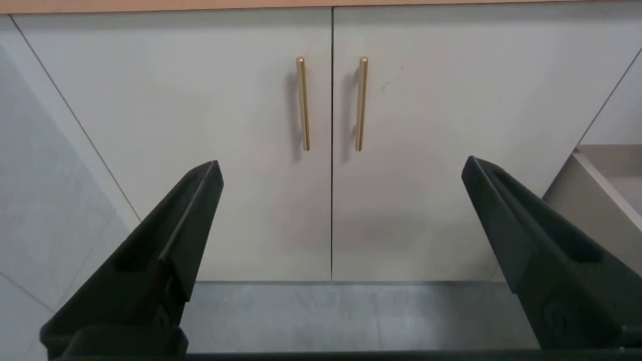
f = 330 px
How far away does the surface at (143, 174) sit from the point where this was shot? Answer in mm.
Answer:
Estimated at 538 mm.
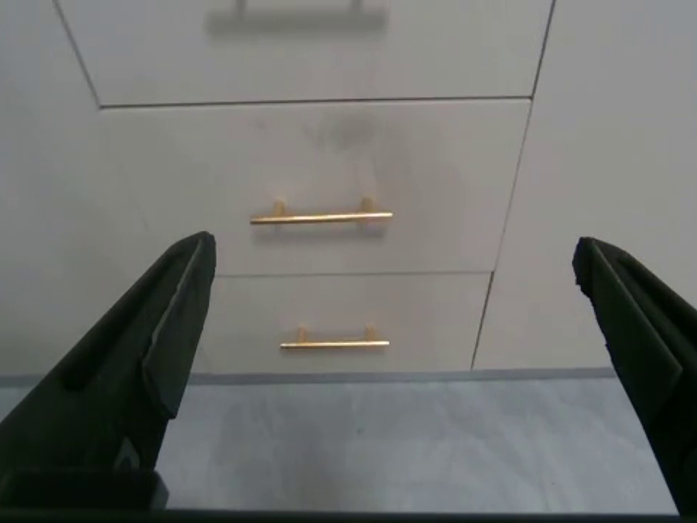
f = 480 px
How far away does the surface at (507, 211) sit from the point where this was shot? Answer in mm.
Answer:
Estimated at 521 mm.
